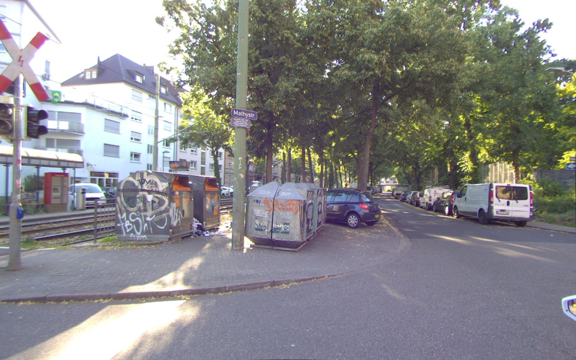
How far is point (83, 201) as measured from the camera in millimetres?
17813

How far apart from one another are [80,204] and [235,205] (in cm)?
1388

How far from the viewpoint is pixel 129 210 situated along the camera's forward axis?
780cm

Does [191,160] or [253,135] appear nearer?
[253,135]

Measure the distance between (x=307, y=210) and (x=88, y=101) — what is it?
36523 millimetres

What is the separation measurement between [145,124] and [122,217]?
4010 centimetres

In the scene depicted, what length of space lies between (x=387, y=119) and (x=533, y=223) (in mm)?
10139

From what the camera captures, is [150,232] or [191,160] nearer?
[150,232]

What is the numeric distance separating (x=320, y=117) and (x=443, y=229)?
21.2 ft

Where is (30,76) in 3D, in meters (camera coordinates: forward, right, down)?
(5.42, -4.77, -1.87)

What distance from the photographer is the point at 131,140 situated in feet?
134

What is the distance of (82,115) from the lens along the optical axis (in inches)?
1334

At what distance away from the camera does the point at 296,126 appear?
21568 mm

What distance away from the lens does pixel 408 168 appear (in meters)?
61.4

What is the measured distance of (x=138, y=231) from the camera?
7.77 m

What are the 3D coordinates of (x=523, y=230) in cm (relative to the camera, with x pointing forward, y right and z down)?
(1148, 904, 180)

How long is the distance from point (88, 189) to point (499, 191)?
78.6 feet

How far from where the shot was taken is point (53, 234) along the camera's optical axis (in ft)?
30.3

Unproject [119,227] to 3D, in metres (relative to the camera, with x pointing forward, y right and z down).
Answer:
(7.86, -4.55, 1.15)

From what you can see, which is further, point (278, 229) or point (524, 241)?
point (524, 241)

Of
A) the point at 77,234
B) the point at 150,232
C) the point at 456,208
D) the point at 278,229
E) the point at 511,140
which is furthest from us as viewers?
the point at 511,140

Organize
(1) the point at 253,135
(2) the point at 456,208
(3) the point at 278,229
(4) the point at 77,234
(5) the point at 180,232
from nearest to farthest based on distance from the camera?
(3) the point at 278,229 → (5) the point at 180,232 → (4) the point at 77,234 → (1) the point at 253,135 → (2) the point at 456,208

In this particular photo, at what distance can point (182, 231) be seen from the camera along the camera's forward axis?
27.5 ft
